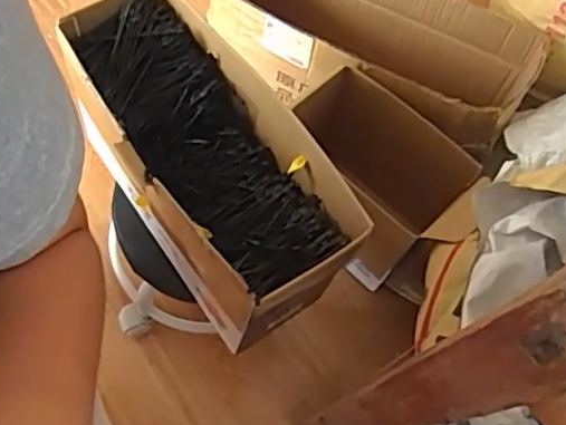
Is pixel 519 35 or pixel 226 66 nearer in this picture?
pixel 226 66

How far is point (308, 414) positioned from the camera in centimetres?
94.4

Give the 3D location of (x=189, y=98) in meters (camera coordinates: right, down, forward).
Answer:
(-0.103, -0.125, 0.693)

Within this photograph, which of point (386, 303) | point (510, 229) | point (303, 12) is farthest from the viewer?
point (303, 12)

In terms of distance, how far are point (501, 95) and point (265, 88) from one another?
0.587m

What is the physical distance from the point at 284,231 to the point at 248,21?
461 millimetres

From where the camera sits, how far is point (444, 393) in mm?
428

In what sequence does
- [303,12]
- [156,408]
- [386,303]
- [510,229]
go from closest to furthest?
1. [510,229]
2. [156,408]
3. [386,303]
4. [303,12]

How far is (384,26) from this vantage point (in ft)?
3.670

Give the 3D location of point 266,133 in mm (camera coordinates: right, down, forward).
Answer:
(-19, -89, 717)

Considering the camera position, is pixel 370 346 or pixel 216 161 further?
pixel 370 346

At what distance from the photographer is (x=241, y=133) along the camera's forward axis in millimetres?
714

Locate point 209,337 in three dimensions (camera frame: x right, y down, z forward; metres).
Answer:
(-0.112, 0.188, 0.963)

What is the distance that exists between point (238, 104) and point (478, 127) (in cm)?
37.3

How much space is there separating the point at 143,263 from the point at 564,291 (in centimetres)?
61.1

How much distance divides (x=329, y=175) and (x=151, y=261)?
0.286 m

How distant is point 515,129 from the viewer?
2.967 feet

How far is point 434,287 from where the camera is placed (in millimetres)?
771

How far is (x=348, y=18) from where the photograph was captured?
3.762 ft

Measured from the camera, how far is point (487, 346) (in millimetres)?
350

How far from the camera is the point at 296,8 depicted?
118.8 centimetres

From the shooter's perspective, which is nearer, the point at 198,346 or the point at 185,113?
the point at 185,113

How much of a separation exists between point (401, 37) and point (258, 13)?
0.936 feet
